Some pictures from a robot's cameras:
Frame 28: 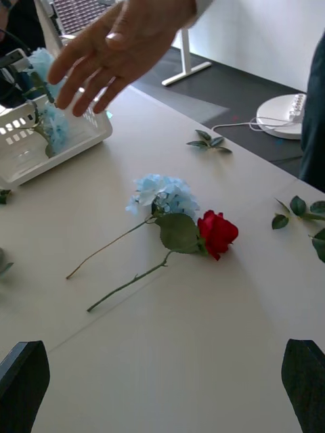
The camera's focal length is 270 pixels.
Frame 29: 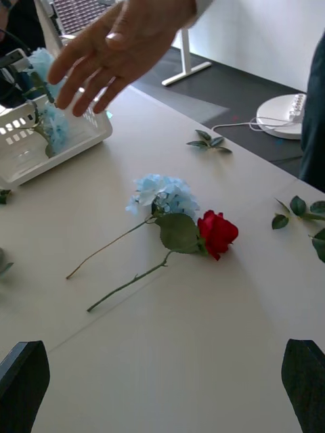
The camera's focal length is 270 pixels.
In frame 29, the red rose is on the right.
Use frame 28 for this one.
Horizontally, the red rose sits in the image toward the right.
